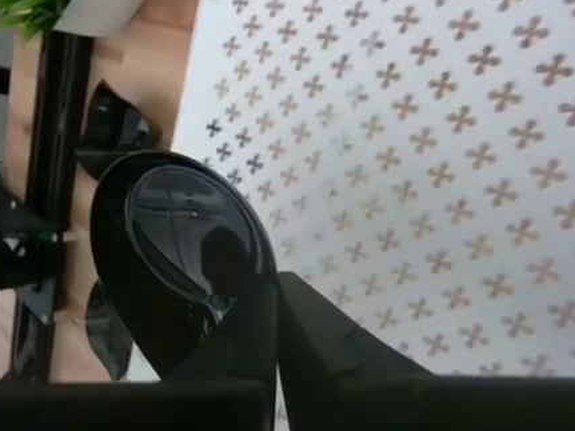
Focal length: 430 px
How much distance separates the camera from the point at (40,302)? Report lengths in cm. About 49.0 cm.
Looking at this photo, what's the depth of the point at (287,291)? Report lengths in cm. About 9.2 cm.
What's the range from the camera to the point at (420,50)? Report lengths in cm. About 12.9 cm.
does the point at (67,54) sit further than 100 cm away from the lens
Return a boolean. False
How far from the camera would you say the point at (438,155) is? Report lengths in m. About 0.129 m.
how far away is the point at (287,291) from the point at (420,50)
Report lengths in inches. About 3.2 in.
